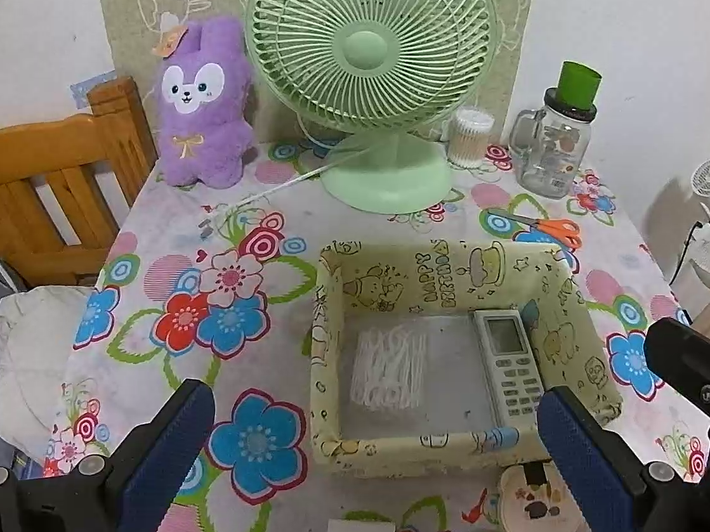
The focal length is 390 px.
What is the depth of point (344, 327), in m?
0.330
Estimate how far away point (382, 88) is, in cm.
30.3
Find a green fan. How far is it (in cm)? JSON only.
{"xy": [370, 30], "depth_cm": 25.7}
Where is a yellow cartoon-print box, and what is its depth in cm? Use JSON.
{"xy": [430, 276], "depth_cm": 30.9}
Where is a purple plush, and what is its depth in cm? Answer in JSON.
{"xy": [204, 78], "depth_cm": 39.7}
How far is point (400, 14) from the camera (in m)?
0.245
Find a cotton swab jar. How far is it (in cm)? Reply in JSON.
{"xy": [472, 124], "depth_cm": 48.3}
